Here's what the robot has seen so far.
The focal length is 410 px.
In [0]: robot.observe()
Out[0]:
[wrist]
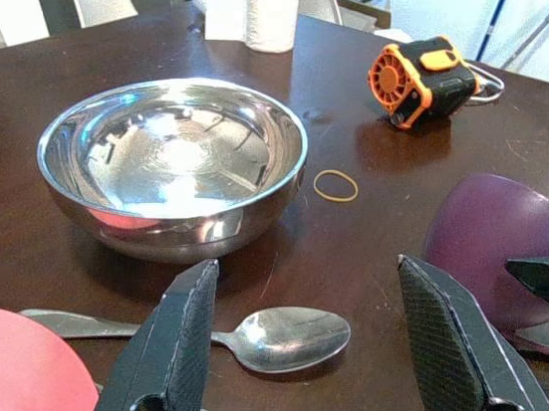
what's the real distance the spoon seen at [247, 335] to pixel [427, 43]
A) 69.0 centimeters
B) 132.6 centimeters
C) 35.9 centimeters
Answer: C) 35.9 centimeters
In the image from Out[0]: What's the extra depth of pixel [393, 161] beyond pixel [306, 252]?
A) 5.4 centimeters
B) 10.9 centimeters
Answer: B) 10.9 centimeters
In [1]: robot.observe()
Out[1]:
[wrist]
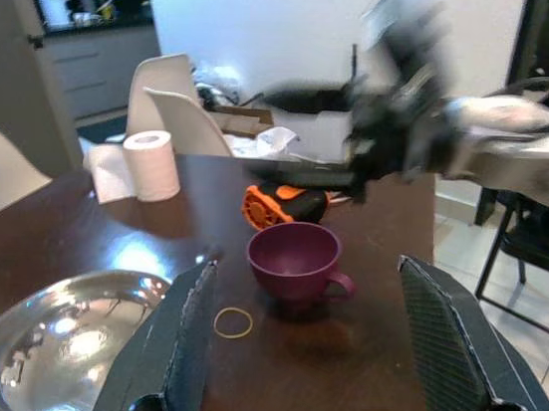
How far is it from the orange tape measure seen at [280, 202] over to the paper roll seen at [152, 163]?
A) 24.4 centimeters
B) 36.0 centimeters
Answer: A) 24.4 centimeters
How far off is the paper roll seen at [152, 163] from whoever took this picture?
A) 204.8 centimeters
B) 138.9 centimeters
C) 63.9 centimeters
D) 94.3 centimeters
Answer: C) 63.9 centimeters
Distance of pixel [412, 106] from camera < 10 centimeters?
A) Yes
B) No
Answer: B) No
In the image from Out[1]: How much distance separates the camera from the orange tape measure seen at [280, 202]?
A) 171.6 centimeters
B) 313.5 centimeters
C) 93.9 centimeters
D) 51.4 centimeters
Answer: D) 51.4 centimeters
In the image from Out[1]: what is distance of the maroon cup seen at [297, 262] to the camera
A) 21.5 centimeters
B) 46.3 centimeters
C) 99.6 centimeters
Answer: B) 46.3 centimeters
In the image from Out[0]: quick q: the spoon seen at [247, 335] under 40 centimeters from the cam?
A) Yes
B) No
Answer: A) Yes
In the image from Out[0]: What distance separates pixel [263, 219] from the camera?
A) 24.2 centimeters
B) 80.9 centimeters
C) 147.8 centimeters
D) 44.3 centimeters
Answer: A) 24.2 centimeters
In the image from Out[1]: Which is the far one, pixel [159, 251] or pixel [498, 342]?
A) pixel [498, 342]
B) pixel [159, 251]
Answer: B) pixel [159, 251]
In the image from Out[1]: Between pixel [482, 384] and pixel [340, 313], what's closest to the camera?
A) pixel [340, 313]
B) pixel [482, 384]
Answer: B) pixel [482, 384]
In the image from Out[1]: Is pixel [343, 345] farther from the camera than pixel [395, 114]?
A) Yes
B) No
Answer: A) Yes
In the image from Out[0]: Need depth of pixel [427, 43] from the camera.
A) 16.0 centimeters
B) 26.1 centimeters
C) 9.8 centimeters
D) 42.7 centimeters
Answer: D) 42.7 centimeters
